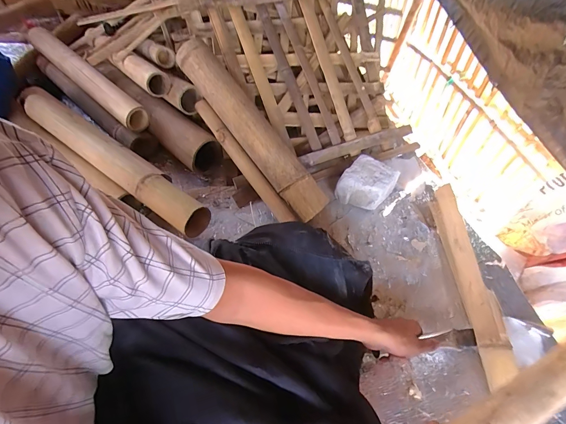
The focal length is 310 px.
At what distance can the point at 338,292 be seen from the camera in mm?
525

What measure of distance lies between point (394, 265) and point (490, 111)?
1243mm

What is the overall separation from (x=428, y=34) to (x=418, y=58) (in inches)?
5.19

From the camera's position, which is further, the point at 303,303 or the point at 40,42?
the point at 40,42

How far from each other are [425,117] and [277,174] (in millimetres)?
1598

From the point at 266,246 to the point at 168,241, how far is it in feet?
0.697

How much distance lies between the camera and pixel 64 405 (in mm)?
294

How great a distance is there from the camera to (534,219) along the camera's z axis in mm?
1171

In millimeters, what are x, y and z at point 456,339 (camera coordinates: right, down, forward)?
(338, 247, 607)

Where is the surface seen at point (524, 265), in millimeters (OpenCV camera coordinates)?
(890, 199, 1153)

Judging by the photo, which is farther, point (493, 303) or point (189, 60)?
point (189, 60)

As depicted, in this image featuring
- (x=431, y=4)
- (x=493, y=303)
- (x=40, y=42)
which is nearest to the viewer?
(x=493, y=303)

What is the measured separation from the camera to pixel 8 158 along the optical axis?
0.190 meters

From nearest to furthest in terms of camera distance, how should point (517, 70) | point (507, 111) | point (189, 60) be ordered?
point (189, 60), point (517, 70), point (507, 111)

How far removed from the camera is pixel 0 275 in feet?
0.643

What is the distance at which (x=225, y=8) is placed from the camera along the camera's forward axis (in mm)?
895

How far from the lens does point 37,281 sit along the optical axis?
0.217 m

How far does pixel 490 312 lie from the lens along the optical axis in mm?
603

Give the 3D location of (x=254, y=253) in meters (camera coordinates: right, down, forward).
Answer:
(-0.045, 0.067, 0.502)

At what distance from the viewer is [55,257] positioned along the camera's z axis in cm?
21.3

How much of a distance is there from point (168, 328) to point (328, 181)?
580 millimetres

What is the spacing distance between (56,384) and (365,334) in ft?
1.327

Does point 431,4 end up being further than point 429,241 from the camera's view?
Yes
